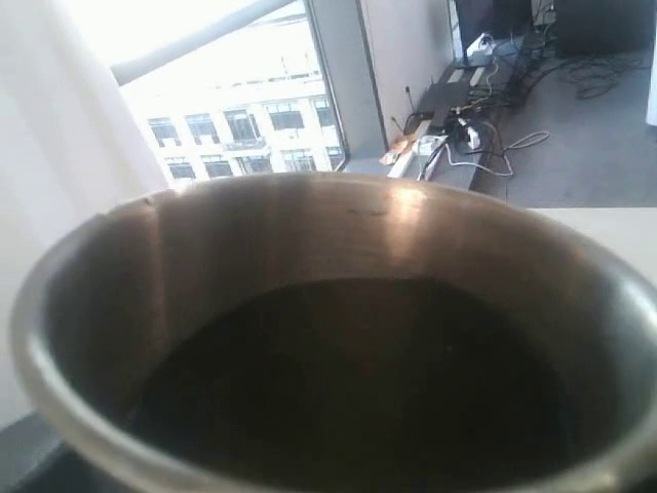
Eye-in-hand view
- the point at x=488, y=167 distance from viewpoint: 2.09m.
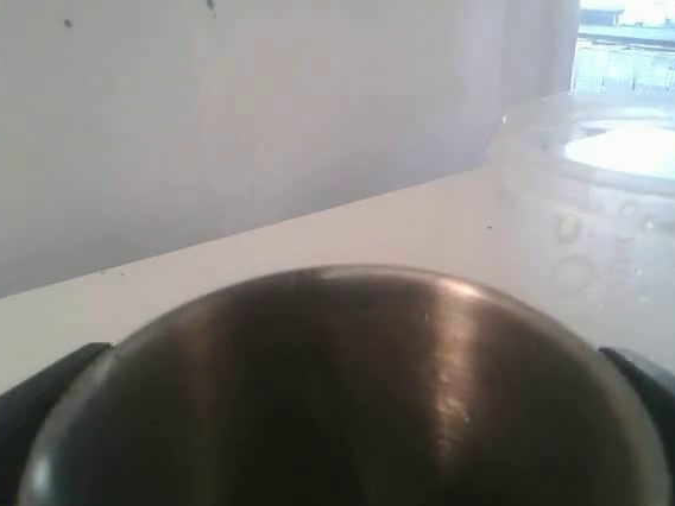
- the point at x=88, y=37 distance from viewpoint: 0.38m.
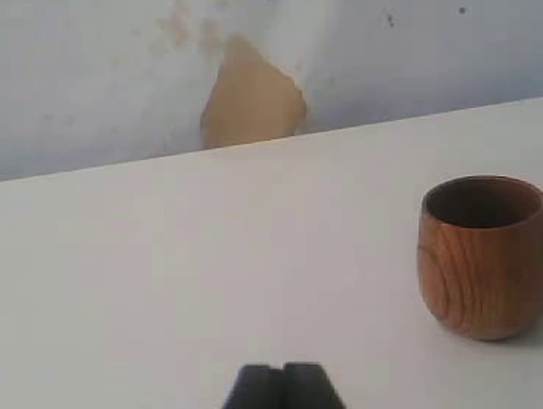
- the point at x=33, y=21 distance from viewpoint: 0.70m.
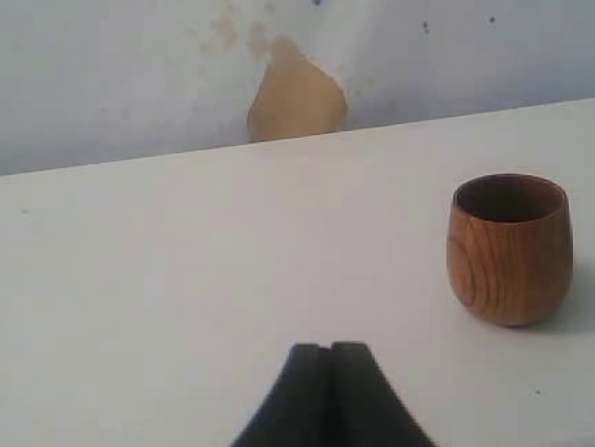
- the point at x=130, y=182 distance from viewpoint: 0.68m.
